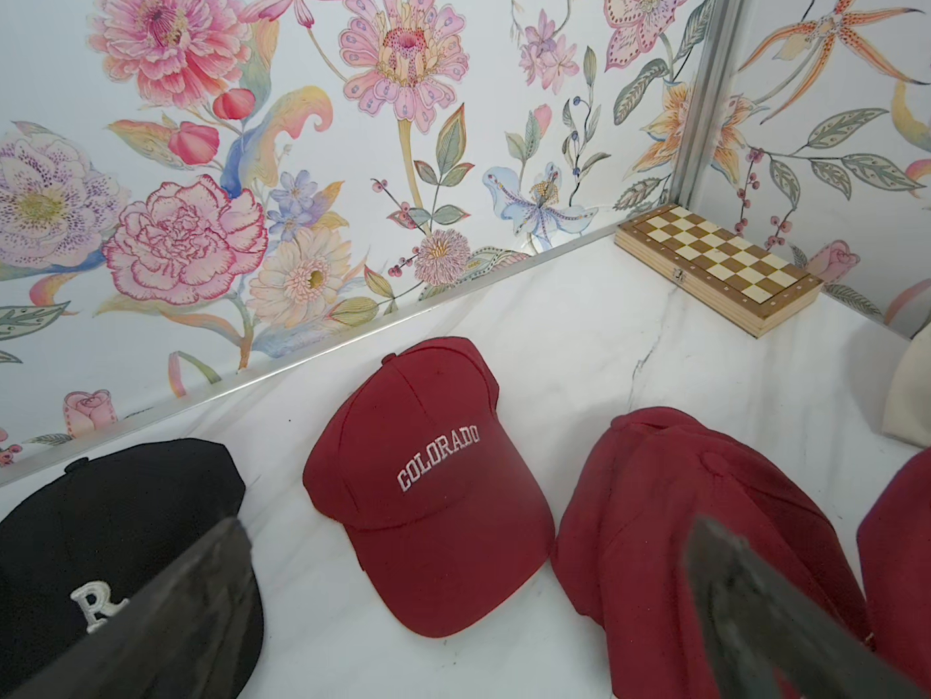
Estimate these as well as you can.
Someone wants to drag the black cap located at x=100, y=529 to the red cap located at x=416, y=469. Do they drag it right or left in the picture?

Right

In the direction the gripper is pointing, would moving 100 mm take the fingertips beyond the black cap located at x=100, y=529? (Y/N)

N

